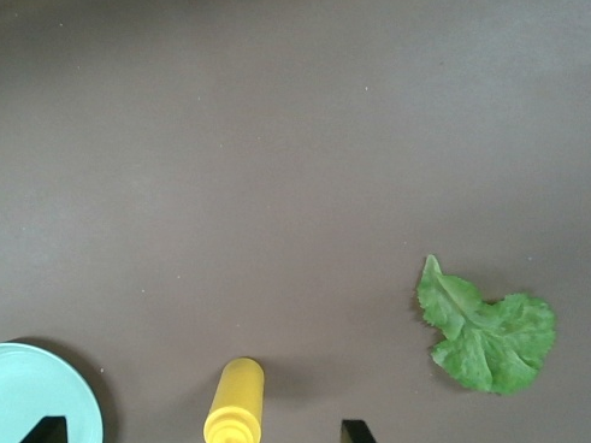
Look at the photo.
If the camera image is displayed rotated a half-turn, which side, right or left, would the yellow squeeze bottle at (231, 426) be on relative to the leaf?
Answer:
Right.
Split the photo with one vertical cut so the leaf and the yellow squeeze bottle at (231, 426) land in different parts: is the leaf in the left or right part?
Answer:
Right.
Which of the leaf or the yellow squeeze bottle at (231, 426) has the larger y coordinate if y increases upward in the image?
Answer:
The leaf.
